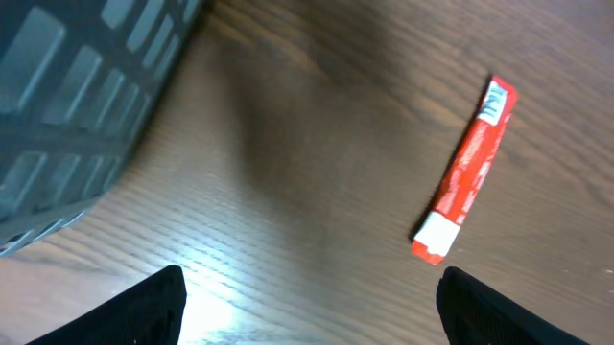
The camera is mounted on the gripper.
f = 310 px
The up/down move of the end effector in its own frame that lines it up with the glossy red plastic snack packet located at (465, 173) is 0.033 m down.
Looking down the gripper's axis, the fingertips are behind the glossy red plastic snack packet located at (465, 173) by 0.143 m.
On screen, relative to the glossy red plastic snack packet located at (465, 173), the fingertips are lower.
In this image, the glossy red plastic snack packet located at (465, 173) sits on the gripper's right.
